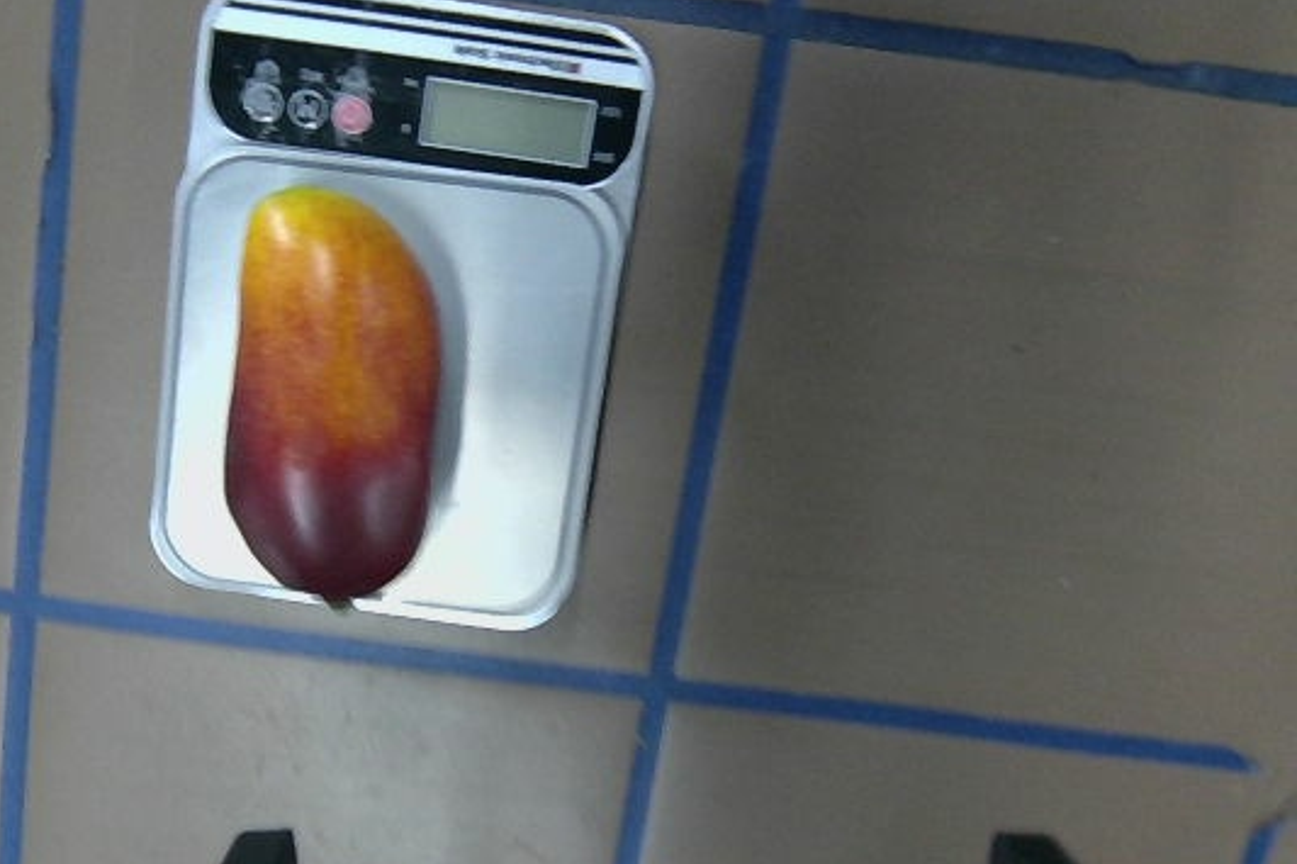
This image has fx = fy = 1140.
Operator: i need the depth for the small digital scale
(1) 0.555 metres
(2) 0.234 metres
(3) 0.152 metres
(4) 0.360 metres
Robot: 4
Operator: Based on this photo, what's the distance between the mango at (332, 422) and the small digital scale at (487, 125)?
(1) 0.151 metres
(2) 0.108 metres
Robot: 2
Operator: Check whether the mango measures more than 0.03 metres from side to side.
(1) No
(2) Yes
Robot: 2
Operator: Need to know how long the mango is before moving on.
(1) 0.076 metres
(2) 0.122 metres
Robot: 2
